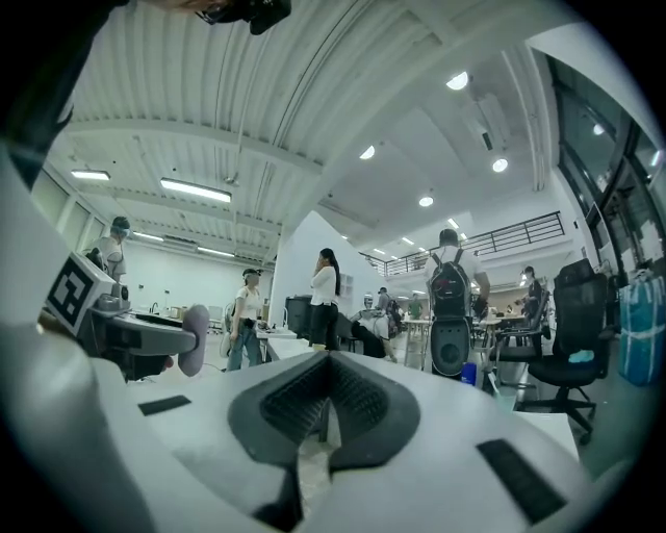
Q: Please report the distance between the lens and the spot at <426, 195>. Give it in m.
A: 4.94m
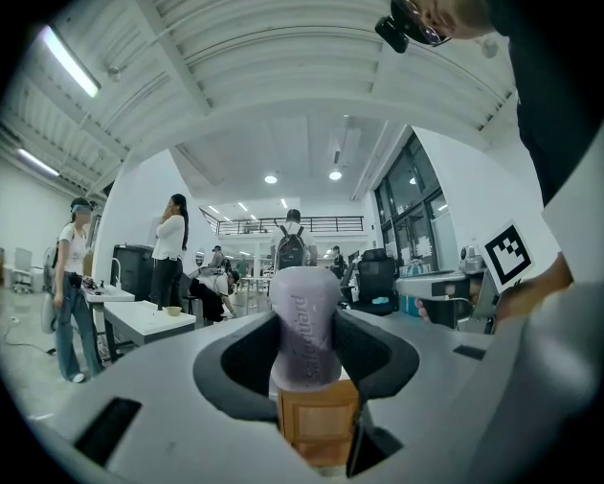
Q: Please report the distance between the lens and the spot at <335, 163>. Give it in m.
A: 4.55m
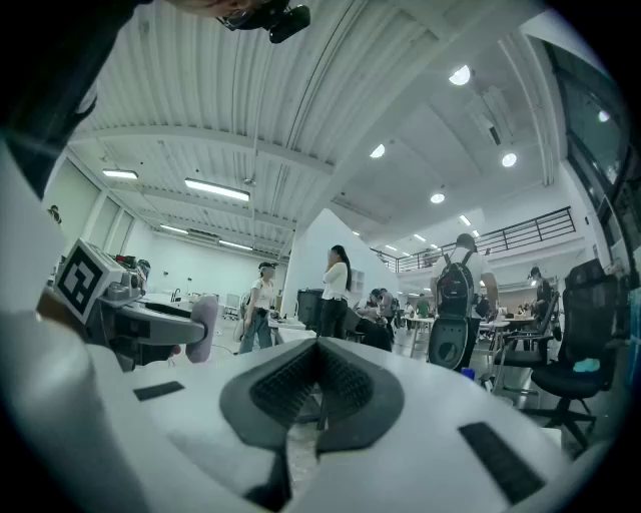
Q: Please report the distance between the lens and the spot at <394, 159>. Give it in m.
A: 3.73m
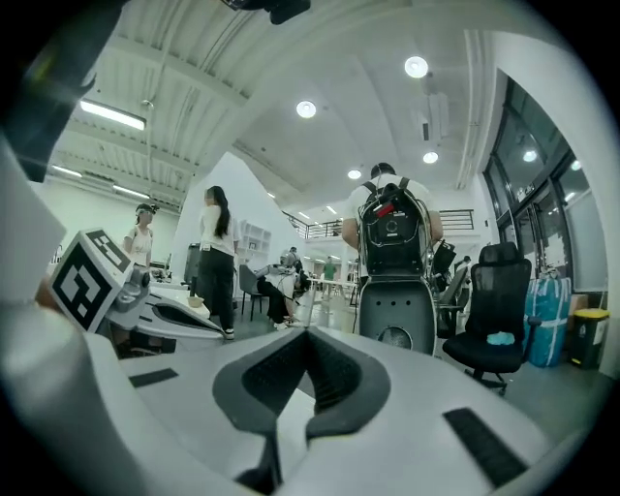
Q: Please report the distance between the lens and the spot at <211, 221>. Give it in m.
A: 1.16m
